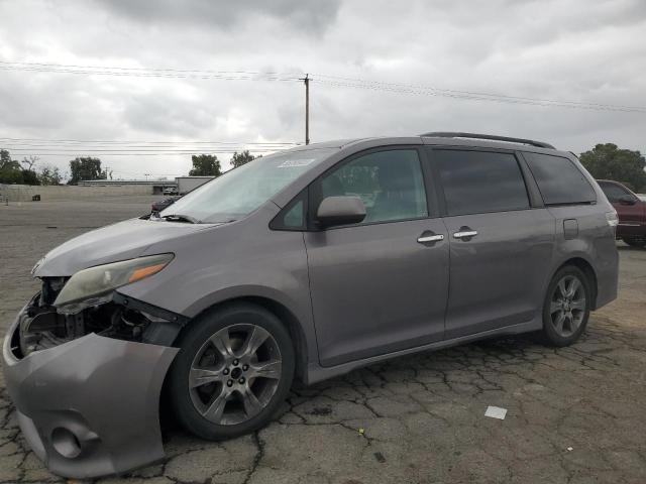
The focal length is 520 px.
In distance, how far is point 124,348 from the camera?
2389 millimetres

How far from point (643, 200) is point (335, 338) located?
40.8 feet

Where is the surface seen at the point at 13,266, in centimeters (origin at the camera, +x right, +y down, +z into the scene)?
(-524, 42, 880)

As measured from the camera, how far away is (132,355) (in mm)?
2395

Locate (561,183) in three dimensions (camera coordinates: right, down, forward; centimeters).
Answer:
(206, -51, 448)

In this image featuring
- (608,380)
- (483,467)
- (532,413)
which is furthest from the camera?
(608,380)

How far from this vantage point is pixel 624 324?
529 centimetres

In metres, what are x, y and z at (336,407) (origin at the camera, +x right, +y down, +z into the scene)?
(0.08, 1.03, 3.22)

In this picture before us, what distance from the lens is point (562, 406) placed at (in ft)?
10.6

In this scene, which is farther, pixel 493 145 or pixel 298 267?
pixel 493 145

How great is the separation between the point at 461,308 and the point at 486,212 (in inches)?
29.3

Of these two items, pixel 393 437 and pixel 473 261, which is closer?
pixel 393 437

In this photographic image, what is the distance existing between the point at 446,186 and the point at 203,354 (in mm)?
2023

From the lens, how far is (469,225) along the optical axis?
3627 millimetres

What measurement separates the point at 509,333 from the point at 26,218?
28.0 m

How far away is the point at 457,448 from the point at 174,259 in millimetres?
1759

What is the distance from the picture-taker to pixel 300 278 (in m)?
2.89

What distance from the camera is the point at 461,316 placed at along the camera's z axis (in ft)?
11.8

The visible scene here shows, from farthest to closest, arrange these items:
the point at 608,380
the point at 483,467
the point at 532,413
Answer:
1. the point at 608,380
2. the point at 532,413
3. the point at 483,467

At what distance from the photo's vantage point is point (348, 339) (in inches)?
122

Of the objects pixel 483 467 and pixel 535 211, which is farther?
pixel 535 211

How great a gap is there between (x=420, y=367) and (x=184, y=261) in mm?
2130

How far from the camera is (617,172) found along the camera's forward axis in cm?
6197
